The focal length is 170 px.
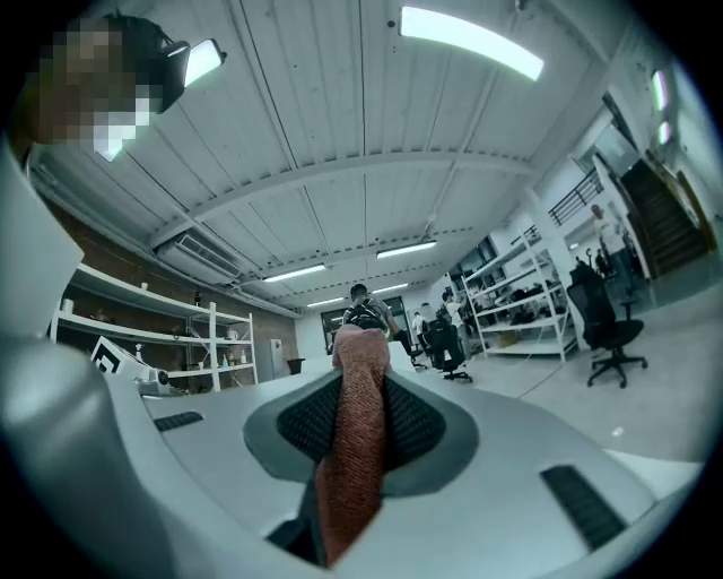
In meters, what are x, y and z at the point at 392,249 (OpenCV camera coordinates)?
(0.544, -0.666, 3.029)

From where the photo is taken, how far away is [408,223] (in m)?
2.961

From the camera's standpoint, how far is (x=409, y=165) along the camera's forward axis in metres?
1.590

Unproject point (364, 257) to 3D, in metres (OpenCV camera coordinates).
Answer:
(0.035, -0.587, 3.441)

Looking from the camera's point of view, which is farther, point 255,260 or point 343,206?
point 255,260

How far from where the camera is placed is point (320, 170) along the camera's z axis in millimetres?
1525

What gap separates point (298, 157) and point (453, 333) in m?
3.061

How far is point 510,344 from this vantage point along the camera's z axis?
8.812 feet

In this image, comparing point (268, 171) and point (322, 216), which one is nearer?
point (268, 171)

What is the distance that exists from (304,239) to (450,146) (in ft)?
8.339

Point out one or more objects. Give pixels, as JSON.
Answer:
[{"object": "cloth", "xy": [355, 452]}]

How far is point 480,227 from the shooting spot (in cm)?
328.3

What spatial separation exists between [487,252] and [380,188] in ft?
17.627

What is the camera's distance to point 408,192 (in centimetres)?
224.8

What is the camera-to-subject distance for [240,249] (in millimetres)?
2561

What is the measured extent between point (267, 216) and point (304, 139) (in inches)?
47.63

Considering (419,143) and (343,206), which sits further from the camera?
(343,206)

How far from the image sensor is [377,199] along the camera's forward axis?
229.1 cm
